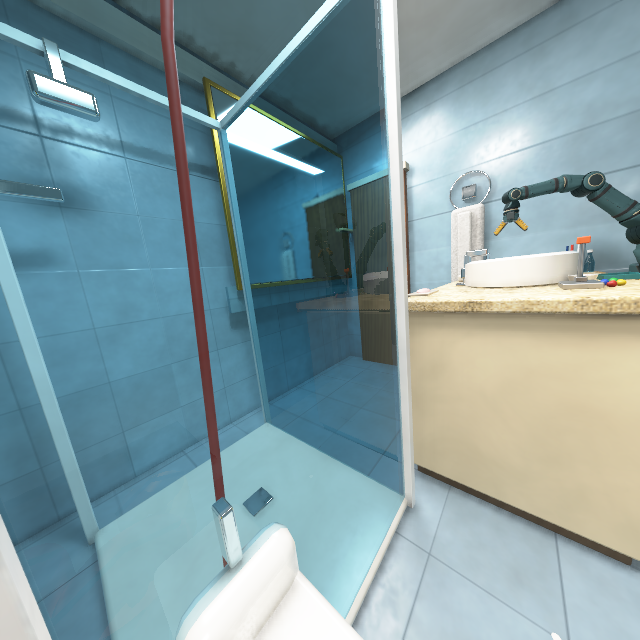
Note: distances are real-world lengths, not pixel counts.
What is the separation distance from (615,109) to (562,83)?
353 millimetres

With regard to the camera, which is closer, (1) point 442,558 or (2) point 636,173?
(1) point 442,558

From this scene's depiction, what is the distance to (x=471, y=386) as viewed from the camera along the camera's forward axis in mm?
929

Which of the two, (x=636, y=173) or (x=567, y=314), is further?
(x=636, y=173)

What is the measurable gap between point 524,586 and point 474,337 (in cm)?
80.3

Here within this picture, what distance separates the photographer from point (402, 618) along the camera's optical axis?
692 millimetres

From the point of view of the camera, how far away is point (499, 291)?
99.1cm

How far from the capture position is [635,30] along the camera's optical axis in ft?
4.208

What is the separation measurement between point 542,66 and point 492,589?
9.268 feet

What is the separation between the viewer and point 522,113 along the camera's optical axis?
5.315 feet

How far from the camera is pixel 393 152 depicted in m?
0.771

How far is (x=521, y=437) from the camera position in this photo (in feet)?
2.802

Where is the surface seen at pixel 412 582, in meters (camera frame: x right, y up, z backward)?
(0.311, -0.883, -0.769)

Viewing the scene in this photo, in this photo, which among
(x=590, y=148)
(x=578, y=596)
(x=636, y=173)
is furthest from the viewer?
(x=590, y=148)

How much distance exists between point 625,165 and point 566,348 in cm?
162.4

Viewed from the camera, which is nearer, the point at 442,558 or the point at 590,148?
the point at 442,558

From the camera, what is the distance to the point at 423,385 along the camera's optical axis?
105.8cm

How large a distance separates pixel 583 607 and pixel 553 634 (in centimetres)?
14.0

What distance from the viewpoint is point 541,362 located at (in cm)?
77.6

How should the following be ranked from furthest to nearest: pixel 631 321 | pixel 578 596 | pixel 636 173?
pixel 636 173 > pixel 578 596 > pixel 631 321

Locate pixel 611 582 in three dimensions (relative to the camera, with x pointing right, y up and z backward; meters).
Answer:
(0.919, -0.827, -0.721)

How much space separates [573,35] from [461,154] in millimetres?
737

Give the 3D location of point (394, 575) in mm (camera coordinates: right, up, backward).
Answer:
(258, -885, -792)
